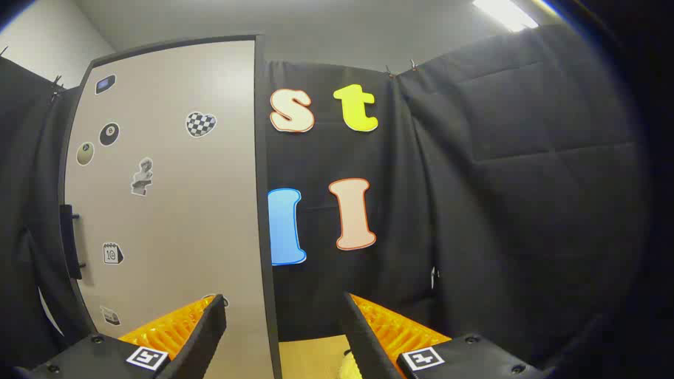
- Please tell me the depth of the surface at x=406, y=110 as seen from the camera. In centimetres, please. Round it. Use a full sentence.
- In this image, the depth of the surface at x=406, y=110 is roughly 103 centimetres.
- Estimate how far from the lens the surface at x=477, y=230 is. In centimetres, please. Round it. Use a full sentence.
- The camera is separated from the surface at x=477, y=230 by 72 centimetres.
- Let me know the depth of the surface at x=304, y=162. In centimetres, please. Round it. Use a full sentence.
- The depth of the surface at x=304, y=162 is 91 centimetres.
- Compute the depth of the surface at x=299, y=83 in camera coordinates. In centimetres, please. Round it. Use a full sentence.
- The estimated depth of the surface at x=299, y=83 from the camera is 96 centimetres.
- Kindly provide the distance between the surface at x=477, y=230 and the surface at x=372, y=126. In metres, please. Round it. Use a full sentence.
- The surface at x=477, y=230 and the surface at x=372, y=126 sit about 0.66 metres from each other.
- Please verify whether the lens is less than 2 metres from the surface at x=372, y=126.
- Yep.
